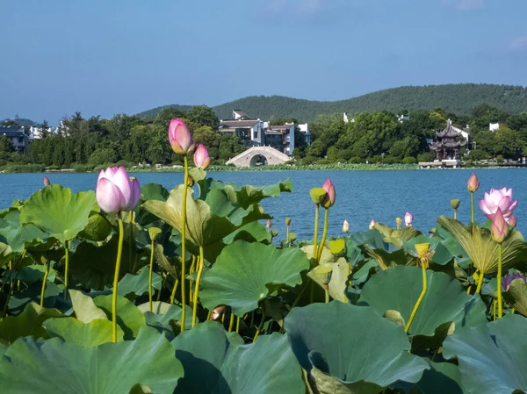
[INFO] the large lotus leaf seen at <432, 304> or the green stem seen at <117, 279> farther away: The large lotus leaf
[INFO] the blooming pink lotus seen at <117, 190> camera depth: 9 feet
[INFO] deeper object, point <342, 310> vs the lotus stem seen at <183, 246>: The lotus stem seen at <183, 246>
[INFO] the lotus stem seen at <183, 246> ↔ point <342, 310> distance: 2 feet
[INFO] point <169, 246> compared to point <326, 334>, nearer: Point <326, 334>
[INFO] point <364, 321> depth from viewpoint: 8 feet
